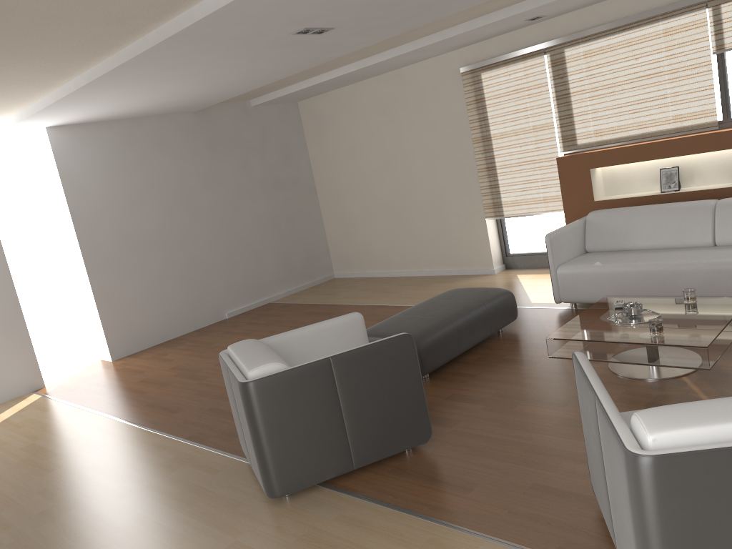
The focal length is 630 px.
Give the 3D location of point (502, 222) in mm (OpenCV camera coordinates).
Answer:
(1567, -596, 7294)

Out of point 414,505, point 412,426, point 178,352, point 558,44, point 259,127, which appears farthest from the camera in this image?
point 259,127

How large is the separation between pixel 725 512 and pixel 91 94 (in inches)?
204

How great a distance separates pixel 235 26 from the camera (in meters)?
3.92

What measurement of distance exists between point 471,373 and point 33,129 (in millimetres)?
5034

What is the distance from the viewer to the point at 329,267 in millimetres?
9093

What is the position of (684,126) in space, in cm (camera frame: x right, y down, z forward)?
(277, -129, 551)

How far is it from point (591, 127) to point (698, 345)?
3354mm

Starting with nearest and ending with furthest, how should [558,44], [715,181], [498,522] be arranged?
1. [498,522]
2. [715,181]
3. [558,44]

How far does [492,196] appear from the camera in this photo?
7009mm

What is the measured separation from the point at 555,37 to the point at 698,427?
17.2 ft

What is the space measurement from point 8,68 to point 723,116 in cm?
561

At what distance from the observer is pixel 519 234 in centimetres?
722

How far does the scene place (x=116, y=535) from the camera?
3147 millimetres

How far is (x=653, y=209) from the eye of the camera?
17.3 ft

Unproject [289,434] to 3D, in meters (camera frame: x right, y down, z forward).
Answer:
(-0.37, 0.77, 3.06)

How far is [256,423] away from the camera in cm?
301

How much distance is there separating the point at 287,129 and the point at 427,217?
2.38 meters

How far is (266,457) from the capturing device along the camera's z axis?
3.04 meters

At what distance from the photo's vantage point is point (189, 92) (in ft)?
19.9

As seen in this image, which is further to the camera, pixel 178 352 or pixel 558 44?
pixel 178 352

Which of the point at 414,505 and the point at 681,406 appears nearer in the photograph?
the point at 681,406

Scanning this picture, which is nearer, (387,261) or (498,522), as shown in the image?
(498,522)
